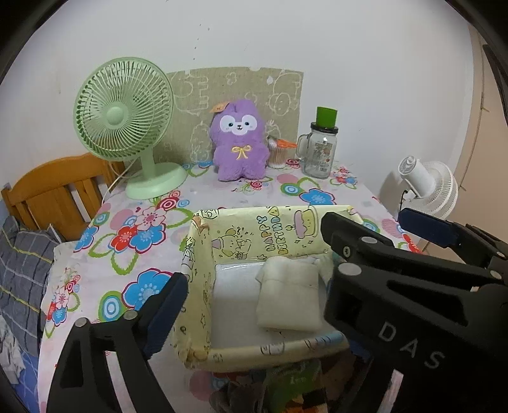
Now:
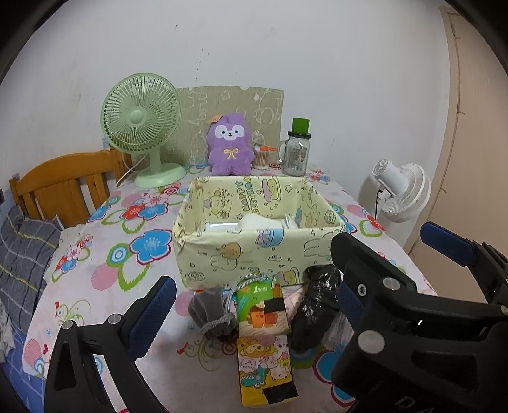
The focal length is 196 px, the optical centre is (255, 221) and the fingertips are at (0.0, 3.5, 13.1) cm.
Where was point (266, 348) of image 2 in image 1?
out of view
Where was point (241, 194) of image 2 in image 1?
[264, 232]
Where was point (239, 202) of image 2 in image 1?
[261, 241]
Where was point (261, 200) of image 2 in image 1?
[292, 238]
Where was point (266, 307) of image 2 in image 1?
[305, 402]
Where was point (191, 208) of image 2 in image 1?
[198, 268]
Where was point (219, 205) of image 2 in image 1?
[234, 245]
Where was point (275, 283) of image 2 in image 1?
[317, 374]
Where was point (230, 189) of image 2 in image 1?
[249, 226]
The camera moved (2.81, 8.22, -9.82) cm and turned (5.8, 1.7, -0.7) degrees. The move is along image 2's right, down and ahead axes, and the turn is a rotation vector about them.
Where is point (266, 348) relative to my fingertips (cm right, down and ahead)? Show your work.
Match in image 1: out of view, so can't triangulate
Depth ≈ 16.4 cm
Right of the camera ≈ 1.1 cm
Down from the camera ≈ 12.4 cm
From the fingertips = (right, down, depth) − fingertips = (1.1, 12.4, 16.4) − (0.0, 3.5, 13.1) = (1.1, 8.9, 3.3) cm
Is that point where the fingertips would close? no
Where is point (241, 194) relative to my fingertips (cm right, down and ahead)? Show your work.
Match in image 1: (264, 232)
Lens distortion: small
Corrected for the turn = (264, 232) rotated by (-5.8, -1.7, 0.7) degrees = (258, 252)
Parallax in y = 252 − 194 = 58 px
Pixels from centre = 252 − 221 = 31 px
Depth = (focal length × move down − pixels from centre × move ahead) ÷ parallax = (196 × 8.22 − 31 × (-9.82)) ÷ 58 = (1611.12 − (-304.42)) ÷ 58 = 1915.54 ÷ 58 = 33.0 cm
Right of the camera ≈ -2.5 cm
Down from the camera ≈ -4.6 cm
From the fingertips = (right, down, depth) − fingertips = (-2.5, -4.6, 33.0) − (0.0, 3.5, 13.1) = (-2.5, -8.1, 19.9) cm
Is that point where the fingertips would close? no
